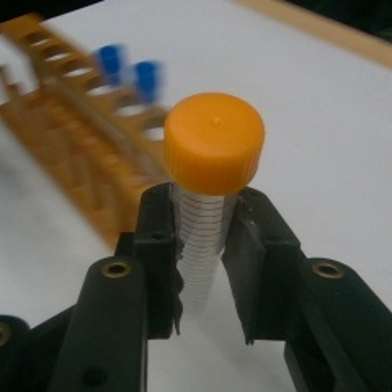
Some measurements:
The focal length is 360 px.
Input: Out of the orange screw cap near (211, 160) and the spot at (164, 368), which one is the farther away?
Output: the spot at (164, 368)
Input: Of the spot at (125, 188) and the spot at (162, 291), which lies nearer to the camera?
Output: the spot at (162, 291)
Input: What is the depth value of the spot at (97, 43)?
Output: 0.439m
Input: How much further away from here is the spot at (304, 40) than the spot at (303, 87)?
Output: 0.067m
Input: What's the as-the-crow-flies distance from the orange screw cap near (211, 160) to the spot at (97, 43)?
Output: 0.445m
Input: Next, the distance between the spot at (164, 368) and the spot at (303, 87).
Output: 0.318m
